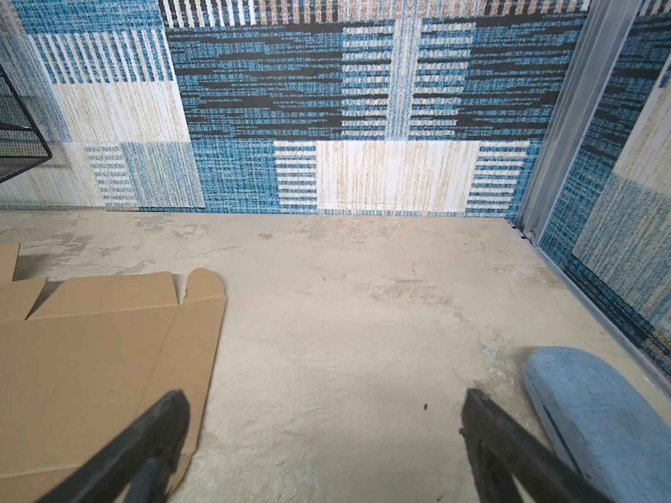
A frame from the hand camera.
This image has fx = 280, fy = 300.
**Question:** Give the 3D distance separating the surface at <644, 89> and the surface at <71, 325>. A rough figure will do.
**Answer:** ~65cm

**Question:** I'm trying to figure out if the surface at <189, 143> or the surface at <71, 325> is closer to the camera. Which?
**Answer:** the surface at <71, 325>

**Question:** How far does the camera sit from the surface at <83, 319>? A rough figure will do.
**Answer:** ~28cm

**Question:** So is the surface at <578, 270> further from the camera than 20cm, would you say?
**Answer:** yes

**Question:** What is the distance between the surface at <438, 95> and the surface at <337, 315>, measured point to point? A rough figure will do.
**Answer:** ~33cm

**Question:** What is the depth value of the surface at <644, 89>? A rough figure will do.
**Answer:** ~32cm

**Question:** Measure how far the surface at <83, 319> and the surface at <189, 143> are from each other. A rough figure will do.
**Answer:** ~30cm

